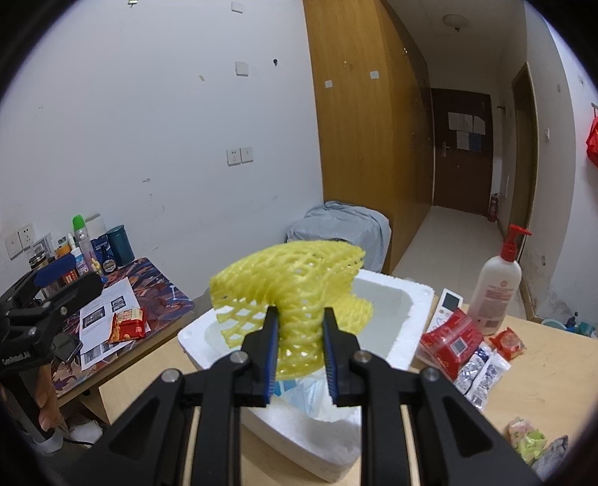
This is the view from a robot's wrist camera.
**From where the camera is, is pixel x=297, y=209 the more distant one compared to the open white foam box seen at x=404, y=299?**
Yes

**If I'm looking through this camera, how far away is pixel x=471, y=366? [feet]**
About 0.8 feet

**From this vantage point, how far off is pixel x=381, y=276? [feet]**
About 0.7 feet

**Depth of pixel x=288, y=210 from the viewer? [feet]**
About 5.0 feet

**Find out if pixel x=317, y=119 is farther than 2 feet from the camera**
Yes

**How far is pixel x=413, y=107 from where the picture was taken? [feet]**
About 5.3 feet

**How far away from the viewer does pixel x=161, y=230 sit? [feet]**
About 2.9 feet

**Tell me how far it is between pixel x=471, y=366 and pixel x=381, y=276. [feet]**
About 0.7 feet

